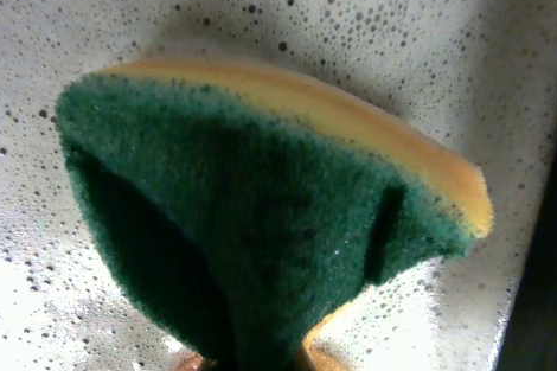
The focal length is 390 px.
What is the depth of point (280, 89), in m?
0.069
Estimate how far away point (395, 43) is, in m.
0.074
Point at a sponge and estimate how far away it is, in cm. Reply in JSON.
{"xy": [266, 194], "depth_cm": 6.6}
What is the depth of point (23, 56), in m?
0.076
